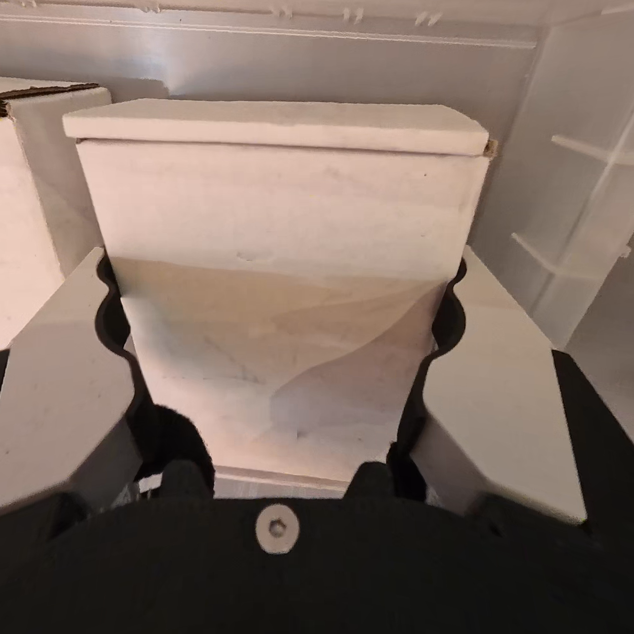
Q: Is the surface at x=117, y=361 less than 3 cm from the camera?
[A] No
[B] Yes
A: [A] No
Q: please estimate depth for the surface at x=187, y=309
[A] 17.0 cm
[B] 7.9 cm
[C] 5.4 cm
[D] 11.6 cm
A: [D] 11.6 cm
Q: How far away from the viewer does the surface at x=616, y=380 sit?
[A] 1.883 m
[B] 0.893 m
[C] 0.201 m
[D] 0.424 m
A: [C] 0.201 m
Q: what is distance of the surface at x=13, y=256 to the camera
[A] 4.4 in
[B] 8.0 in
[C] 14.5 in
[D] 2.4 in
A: [A] 4.4 in
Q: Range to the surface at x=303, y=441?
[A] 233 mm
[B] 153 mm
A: [B] 153 mm
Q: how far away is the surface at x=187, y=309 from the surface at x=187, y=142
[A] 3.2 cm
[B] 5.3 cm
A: [B] 5.3 cm
